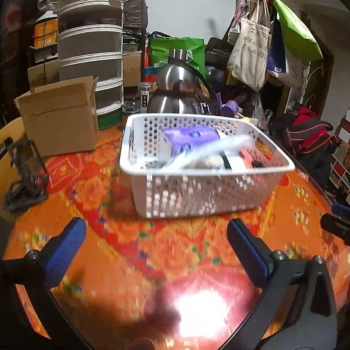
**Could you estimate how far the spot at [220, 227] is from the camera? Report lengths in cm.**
29.4 centimetres

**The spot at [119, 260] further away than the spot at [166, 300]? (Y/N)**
Y

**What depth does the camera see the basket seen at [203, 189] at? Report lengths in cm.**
23.4 centimetres

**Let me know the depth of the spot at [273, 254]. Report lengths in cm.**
7.0 centimetres

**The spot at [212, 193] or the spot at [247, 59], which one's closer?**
the spot at [212, 193]

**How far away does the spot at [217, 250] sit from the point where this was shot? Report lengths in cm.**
25.6 centimetres

